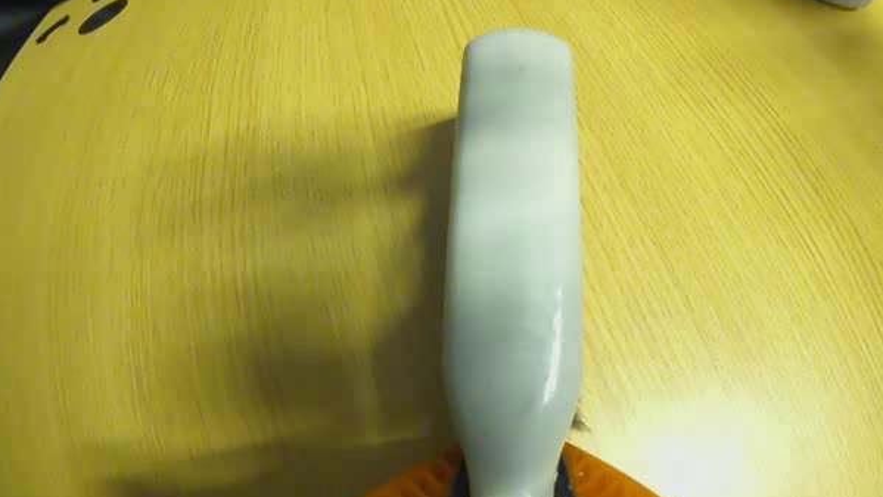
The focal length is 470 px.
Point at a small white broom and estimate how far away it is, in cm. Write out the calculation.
Position in the image: (516, 251)
Edge pixels: (448, 396), (578, 396)
Size in the image = 578 - 448 = 130 px
Actual size ≈ 3.1 cm
Distance = focal length * actual size / size in the image = 470 * 3.1 / 130 = 11.2 cm
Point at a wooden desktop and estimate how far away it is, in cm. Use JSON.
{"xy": [183, 190], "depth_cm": 17.6}
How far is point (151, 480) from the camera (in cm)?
12.5
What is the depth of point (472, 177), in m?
0.12
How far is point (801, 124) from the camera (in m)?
0.20
